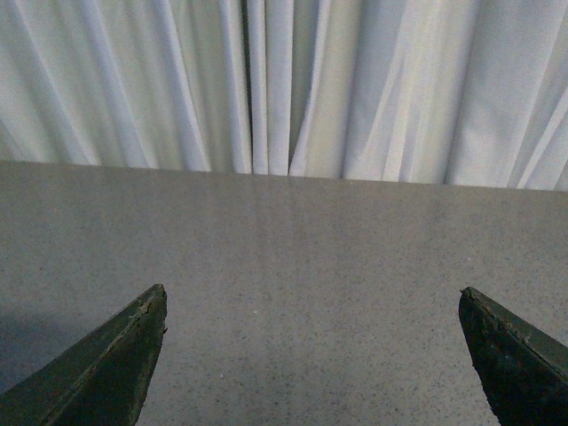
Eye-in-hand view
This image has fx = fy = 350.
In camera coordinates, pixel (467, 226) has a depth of 537 mm.
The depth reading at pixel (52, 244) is 527 mm.
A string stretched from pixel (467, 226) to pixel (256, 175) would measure 398 mm.
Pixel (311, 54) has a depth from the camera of 554 mm.
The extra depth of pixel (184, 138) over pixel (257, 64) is 155 mm.
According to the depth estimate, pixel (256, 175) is 727 mm from the camera.
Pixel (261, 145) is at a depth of 673 mm.
